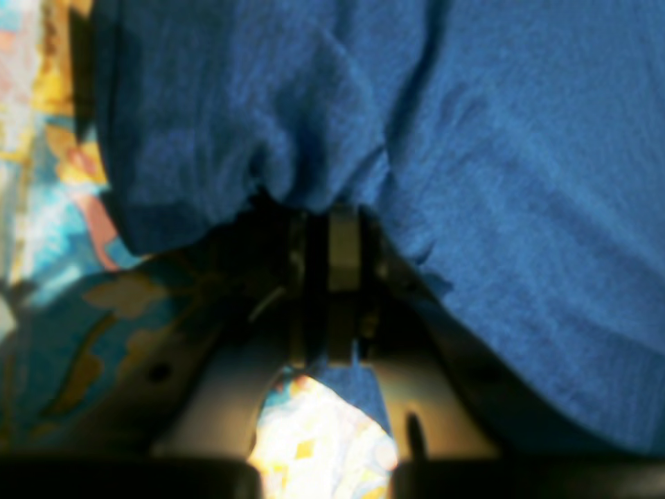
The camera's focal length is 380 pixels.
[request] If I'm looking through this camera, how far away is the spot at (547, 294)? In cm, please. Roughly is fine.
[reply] About 23 cm.
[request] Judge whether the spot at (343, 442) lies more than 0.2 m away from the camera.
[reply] No.
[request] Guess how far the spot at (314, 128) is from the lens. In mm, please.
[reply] About 118 mm.
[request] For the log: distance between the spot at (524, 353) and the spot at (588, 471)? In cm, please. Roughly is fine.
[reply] About 20 cm.
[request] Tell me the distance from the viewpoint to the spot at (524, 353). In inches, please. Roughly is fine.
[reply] About 9 in.
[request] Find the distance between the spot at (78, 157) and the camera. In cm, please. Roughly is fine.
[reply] About 9 cm.
